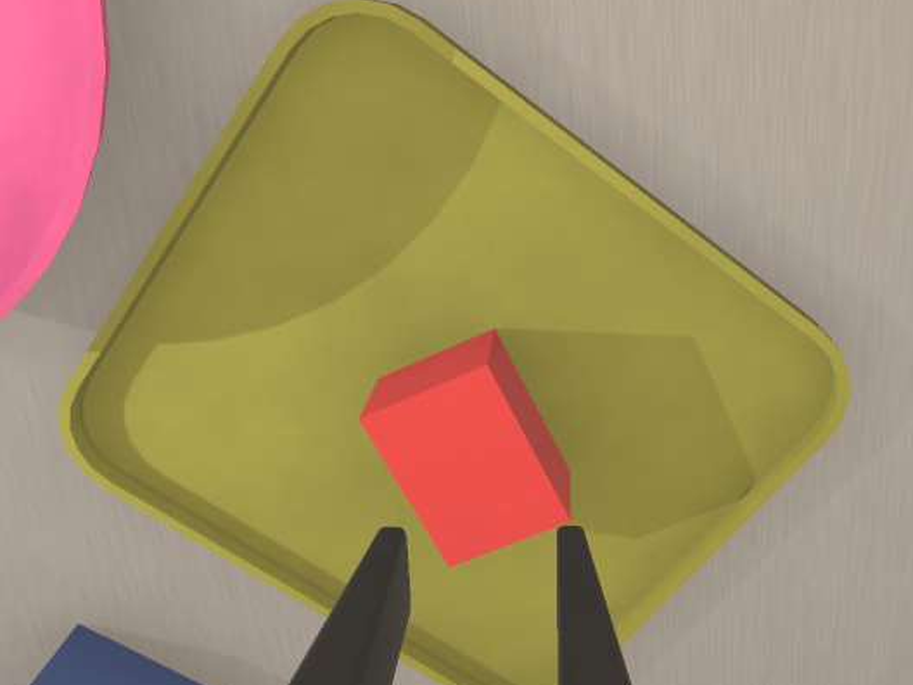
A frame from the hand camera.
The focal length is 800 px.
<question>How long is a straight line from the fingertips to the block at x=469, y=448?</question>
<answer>10 centimetres.</answer>
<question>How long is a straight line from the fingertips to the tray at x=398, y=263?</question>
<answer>12 centimetres.</answer>
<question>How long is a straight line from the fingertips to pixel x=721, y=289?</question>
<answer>13 centimetres.</answer>
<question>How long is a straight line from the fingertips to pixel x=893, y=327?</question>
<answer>16 centimetres.</answer>
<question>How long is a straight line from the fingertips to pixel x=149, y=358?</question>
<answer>16 centimetres.</answer>
